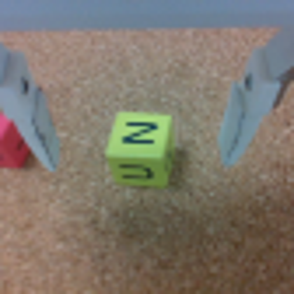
<question>Find the depth of the yellow block at pixel (141, 148).
(a) 8.2 inches
(b) 15.9 inches</question>
<answer>a</answer>
<question>For my lab report, what is the width of the yellow block at pixel (141, 148)?
(a) 1.5 inches
(b) 0.8 inches
(c) 0.2 inches
(d) 0.4 inches</question>
<answer>a</answer>
